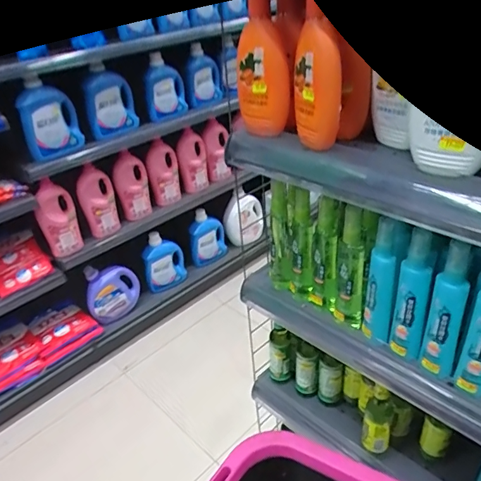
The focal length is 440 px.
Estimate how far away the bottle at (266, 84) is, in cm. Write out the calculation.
Edge pixels: (263, 18), (263, 136)
True span ≈ 14.3 cm
Span in the image = 136 - 18 = 118 px
Depth = focal length × true span / span in the image = 440 × 14.3 / 118 = 53.3 cm
